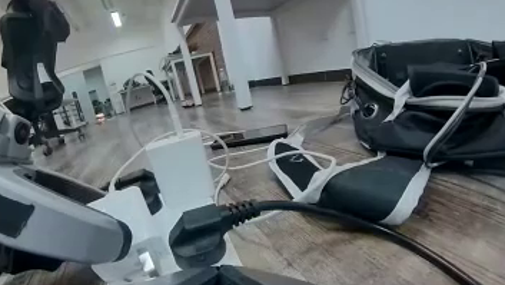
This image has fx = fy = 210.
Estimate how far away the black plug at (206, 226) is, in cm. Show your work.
Physical size ≈ 2.9 cm
Edges: (188, 211), (223, 240)
Size in pixels = sqrt((223 - 188)^2 + (240 - 211)^2) = 45 px
Depth = focal length * physical size / size in pixels = 210 * 2.9 / 45 = 13.5 cm
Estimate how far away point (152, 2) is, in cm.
484.0
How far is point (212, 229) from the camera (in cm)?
12.7
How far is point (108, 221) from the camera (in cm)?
10.9
